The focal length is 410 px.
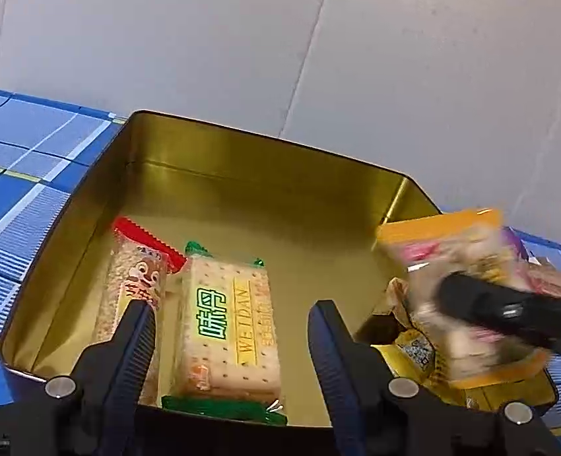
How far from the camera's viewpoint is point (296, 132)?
498mm

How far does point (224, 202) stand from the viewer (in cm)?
34.6

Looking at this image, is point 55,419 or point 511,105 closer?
point 55,419

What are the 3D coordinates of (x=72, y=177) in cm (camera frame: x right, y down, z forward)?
(-17.3, -4.1, 30.6)

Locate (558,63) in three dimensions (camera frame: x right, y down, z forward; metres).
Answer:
(0.416, -0.226, 0.456)

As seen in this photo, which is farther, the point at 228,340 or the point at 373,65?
the point at 373,65

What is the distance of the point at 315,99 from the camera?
0.477 metres

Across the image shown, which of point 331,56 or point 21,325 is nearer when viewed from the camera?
point 21,325

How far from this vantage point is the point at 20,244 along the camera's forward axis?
221 millimetres

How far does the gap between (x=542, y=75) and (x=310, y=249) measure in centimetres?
44.8

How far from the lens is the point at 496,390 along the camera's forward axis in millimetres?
229

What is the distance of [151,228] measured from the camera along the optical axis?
0.934 feet

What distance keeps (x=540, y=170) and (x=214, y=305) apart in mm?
582

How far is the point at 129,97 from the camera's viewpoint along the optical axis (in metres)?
0.456

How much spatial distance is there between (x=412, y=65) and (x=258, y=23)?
7.76 inches

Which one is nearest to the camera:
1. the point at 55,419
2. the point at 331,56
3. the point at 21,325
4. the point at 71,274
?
the point at 55,419

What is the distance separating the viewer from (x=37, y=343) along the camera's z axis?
0.534 ft

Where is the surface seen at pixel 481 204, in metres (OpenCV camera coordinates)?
(0.312, -0.030, 0.573)

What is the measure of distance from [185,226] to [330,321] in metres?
0.218

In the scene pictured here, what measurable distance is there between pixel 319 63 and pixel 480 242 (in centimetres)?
34.8

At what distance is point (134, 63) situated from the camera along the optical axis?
0.436 meters

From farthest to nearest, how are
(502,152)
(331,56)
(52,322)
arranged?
(502,152)
(331,56)
(52,322)

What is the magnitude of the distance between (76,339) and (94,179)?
103 millimetres
